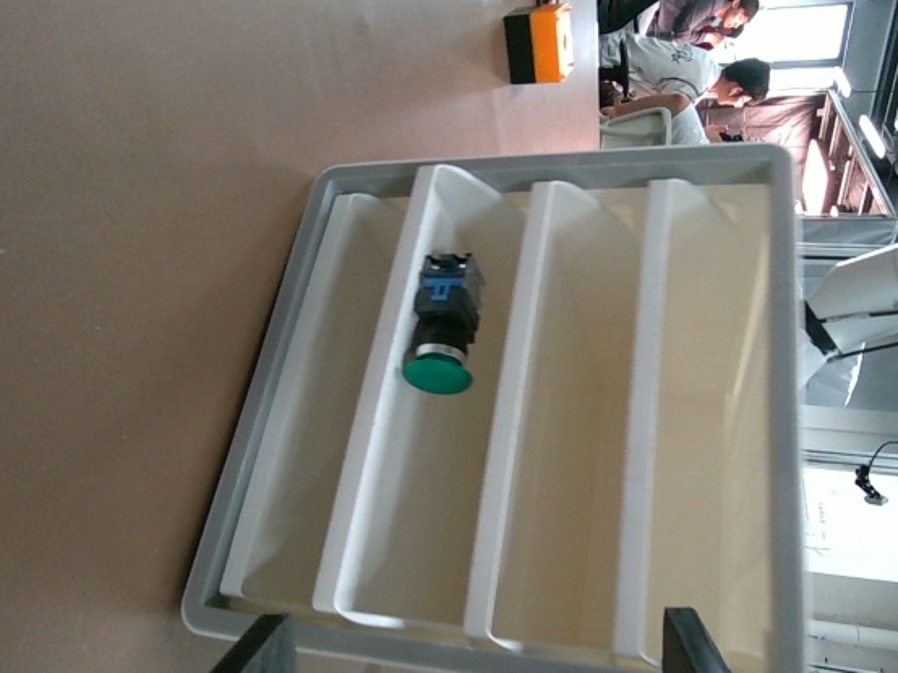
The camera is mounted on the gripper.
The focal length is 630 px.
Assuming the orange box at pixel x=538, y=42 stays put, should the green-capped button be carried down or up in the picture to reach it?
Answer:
up
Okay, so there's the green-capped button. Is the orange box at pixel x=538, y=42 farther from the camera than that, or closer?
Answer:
farther
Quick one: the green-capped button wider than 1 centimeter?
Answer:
yes
